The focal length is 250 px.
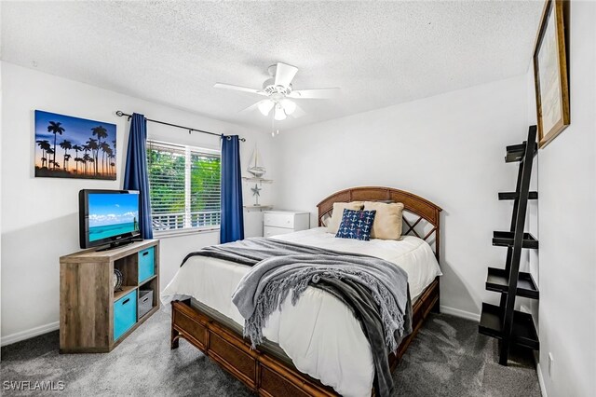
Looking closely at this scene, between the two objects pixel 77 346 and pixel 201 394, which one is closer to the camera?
pixel 201 394

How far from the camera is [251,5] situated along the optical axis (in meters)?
1.63

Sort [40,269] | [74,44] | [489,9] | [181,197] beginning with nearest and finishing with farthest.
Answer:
[489,9] < [74,44] < [40,269] < [181,197]

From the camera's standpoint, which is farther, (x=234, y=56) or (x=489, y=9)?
(x=234, y=56)

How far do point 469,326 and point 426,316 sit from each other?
495 mm

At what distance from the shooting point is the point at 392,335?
4.63 feet

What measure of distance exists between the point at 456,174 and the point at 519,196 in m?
0.86

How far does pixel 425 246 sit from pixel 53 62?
4.10 metres

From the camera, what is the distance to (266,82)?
2295 millimetres

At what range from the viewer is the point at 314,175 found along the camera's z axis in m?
4.37

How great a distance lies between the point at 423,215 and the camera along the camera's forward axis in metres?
3.14

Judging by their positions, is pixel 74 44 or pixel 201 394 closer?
pixel 201 394

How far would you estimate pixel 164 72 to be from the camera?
2.54 meters

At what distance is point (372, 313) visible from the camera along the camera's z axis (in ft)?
4.31

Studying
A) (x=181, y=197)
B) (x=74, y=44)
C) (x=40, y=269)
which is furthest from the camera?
(x=181, y=197)

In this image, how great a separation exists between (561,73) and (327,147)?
10.4 feet

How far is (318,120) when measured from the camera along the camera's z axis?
4211mm

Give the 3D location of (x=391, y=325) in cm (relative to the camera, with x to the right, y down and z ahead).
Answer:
(52, 71, 141)

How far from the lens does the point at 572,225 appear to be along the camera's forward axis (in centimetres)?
110

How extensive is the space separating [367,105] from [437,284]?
7.95ft

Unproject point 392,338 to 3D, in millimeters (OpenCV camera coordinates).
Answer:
(525, 779, 1404)

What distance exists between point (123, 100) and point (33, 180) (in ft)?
4.18

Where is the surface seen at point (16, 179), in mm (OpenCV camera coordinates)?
(-2665, -181, 2391)
